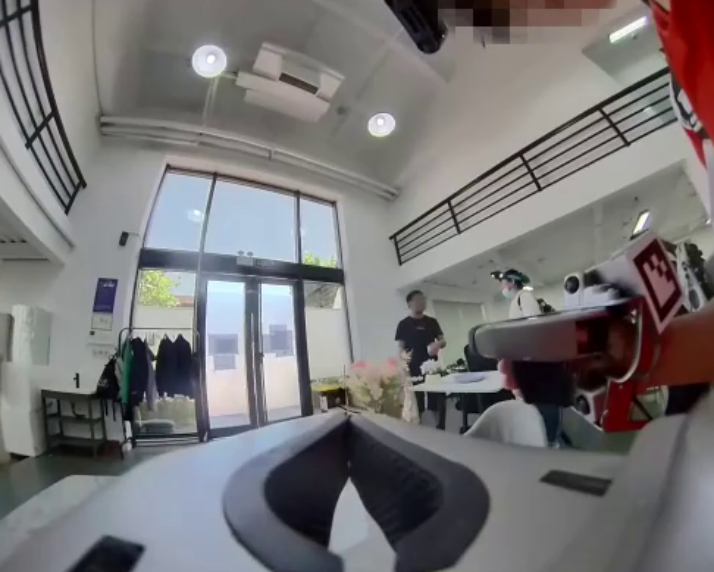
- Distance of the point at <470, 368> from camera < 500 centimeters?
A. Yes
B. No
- A
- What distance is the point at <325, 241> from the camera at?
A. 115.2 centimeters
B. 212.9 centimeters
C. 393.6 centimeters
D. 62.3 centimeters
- C
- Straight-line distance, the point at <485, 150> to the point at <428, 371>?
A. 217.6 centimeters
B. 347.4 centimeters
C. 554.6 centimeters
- B
